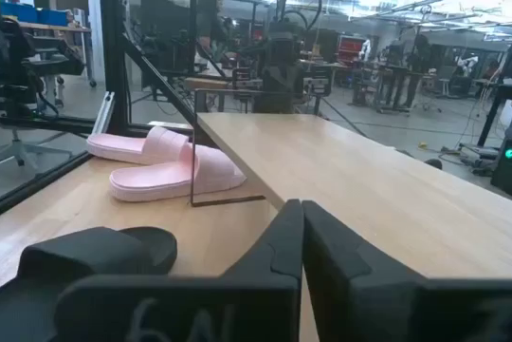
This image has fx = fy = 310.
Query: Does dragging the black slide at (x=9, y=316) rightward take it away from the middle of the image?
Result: no
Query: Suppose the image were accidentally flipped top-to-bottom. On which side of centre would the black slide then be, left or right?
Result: left
